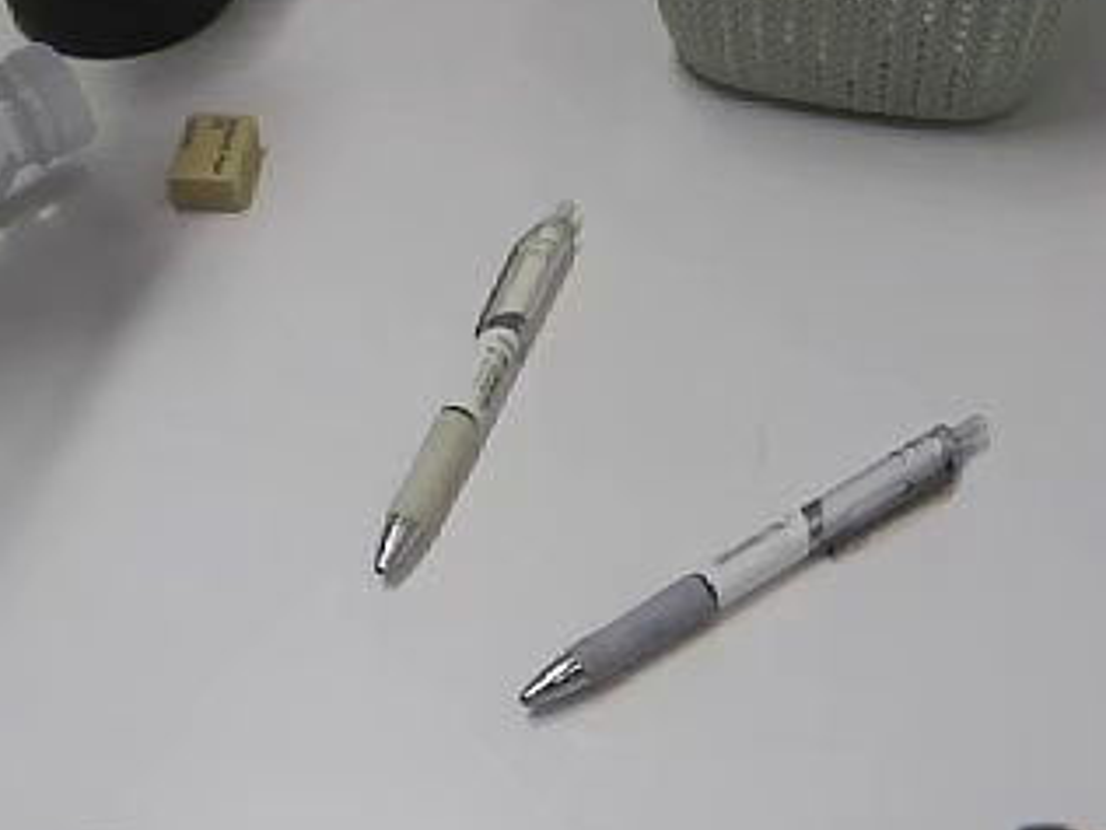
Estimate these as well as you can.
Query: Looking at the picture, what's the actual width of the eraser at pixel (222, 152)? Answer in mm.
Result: Something like 25 millimeters.
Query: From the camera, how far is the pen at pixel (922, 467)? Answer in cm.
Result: Roughly 43.0 centimeters.
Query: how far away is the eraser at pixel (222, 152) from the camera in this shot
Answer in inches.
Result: It's 20.2 inches away.
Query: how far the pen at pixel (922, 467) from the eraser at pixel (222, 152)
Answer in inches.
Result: Approximately 9.1 inches.
